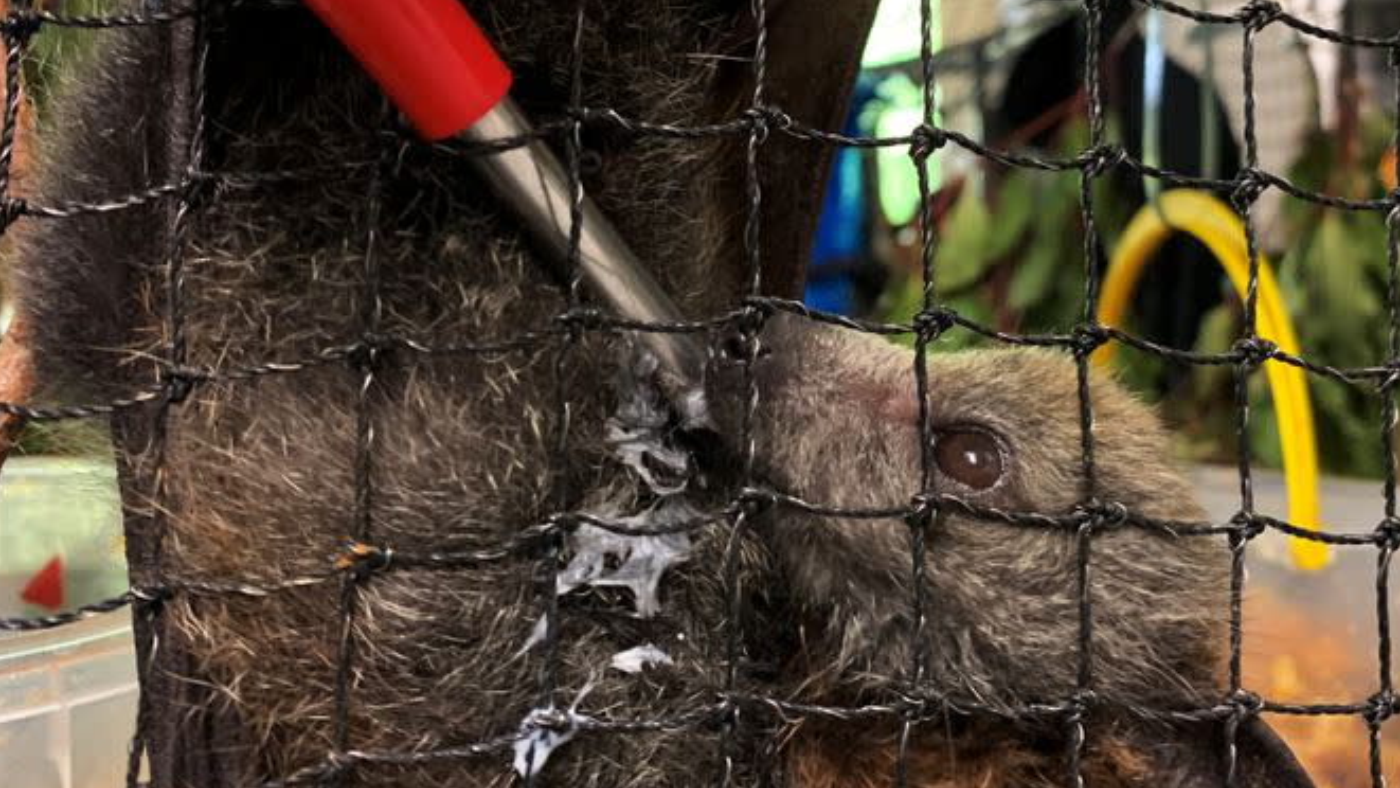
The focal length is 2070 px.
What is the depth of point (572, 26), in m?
0.32
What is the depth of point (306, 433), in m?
0.32
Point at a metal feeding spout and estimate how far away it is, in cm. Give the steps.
Position in the image: (594, 242)
Opposite edges: (479, 119), (704, 384)
Span in the image = √((704 − 479)² + (384 − 119)²) = 348 px
Real span ≈ 4.8 cm
Depth = focal length × real span ÷ span in the image = 2070 × 4.8 ÷ 348 = 28.6 cm
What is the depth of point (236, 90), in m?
0.31
